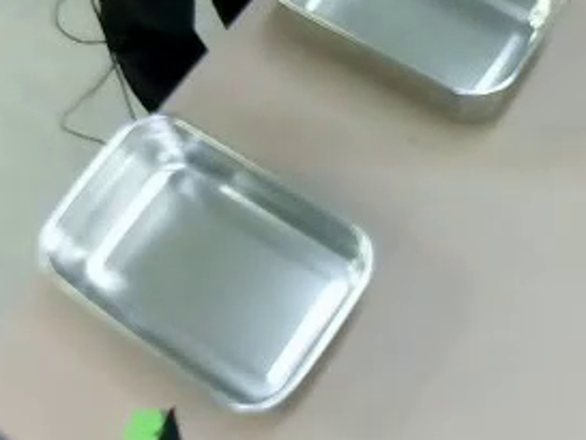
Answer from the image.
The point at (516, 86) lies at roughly 52 cm from the camera.
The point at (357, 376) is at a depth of 47 cm.
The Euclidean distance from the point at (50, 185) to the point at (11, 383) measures 115 cm.
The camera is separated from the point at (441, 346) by 47 cm.
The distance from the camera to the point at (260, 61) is 56 cm.
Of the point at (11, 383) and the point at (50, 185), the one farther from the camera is the point at (50, 185).
